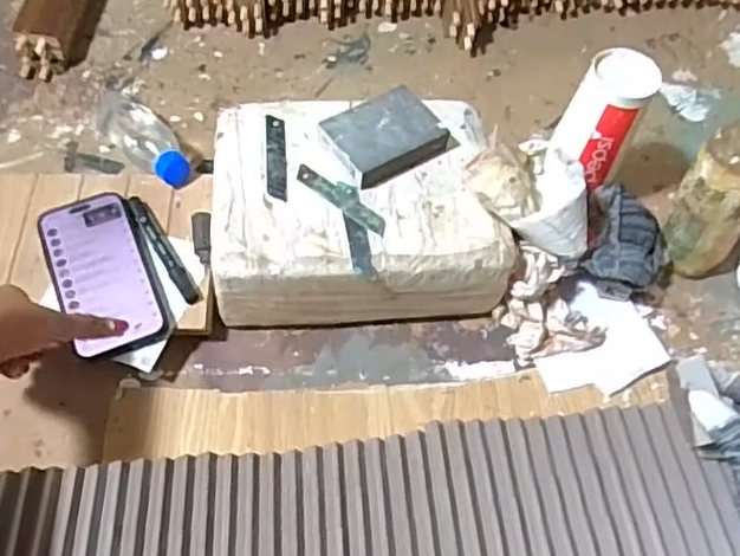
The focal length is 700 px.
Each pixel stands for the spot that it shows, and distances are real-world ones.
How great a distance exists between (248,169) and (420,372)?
0.240m

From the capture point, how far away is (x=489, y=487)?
0.487 m

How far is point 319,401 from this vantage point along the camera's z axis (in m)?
0.619

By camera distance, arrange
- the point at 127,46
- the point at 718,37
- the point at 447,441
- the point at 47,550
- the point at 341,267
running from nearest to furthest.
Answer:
the point at 47,550
the point at 447,441
the point at 341,267
the point at 127,46
the point at 718,37

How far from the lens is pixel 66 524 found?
1.483 feet

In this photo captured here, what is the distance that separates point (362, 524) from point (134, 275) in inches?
12.05

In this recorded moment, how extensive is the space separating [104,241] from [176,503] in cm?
27.7

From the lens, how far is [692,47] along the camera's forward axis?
0.914 meters

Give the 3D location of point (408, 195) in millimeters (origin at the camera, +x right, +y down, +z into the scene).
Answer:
(34, -73, 627)

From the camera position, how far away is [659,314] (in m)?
0.709

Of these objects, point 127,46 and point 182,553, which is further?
point 127,46

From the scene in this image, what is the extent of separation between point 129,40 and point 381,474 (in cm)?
62.8

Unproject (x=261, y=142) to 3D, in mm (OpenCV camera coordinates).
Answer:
(-99, -124, 645)

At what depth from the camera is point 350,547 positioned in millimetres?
455

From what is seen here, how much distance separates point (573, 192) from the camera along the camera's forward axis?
2.073 ft

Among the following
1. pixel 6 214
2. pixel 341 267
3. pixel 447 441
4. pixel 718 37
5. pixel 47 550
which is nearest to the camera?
pixel 47 550

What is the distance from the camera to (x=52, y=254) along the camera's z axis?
631 millimetres

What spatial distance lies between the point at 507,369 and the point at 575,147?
224mm

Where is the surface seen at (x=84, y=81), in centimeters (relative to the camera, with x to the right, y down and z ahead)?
(-32.8, -22.6, 80.9)

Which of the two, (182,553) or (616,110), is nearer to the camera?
(182,553)

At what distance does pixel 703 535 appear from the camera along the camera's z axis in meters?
0.478

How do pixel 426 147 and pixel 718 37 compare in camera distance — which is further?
pixel 718 37
